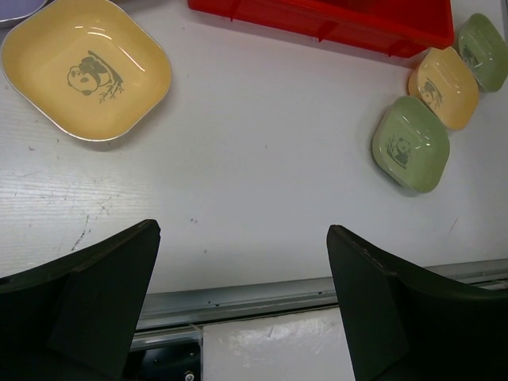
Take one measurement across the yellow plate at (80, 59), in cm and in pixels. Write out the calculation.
Physical size: about 13.9 cm
Edges: (42, 111), (130, 19)
Size in the image = sqrt((130 - 42)^2 + (111 - 19)^2) = 127 px
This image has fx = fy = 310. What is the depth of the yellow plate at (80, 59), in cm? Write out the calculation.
Depth = focal length * physical size / size in the image = 310 * 13.9 / 127 = 33.9 cm
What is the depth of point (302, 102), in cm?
46.3
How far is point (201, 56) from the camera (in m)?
0.408
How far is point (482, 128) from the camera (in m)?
0.633
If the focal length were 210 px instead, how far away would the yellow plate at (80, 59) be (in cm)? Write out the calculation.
Depth = focal length * physical size / size in the image = 210 * 13.9 / 127 = 23.0 cm
